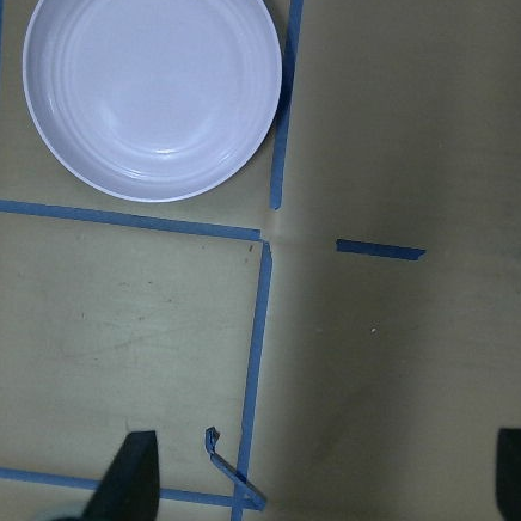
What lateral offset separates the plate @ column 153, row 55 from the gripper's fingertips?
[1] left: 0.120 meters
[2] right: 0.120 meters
1

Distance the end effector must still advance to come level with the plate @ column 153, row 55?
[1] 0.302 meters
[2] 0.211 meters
1

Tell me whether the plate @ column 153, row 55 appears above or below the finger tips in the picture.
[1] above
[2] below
1

